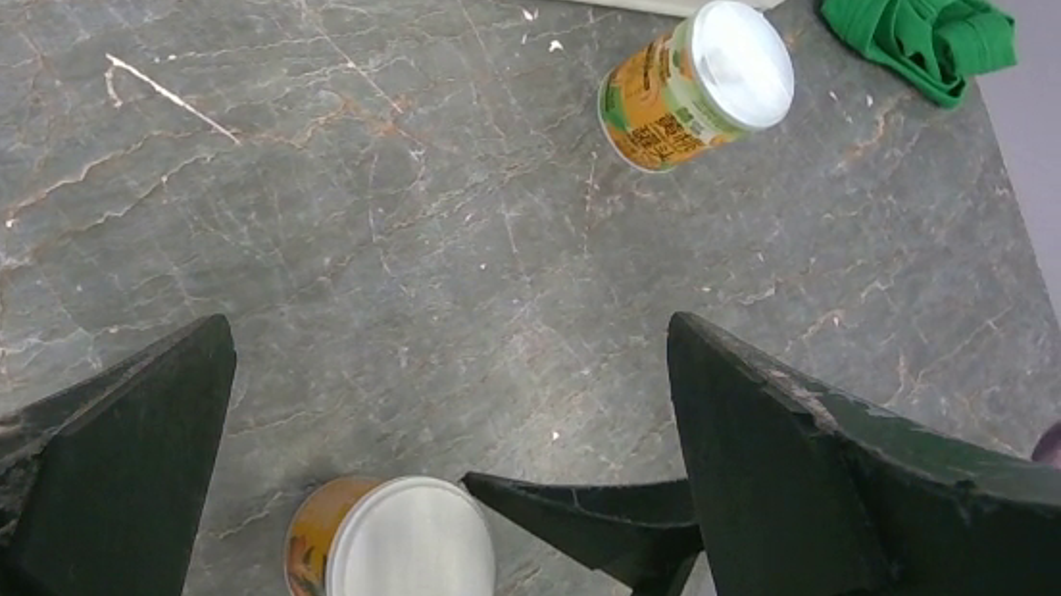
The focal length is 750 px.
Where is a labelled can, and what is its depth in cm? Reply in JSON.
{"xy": [712, 81], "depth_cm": 39.5}
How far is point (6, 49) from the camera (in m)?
0.32
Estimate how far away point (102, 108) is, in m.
0.33
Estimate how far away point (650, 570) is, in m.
0.26
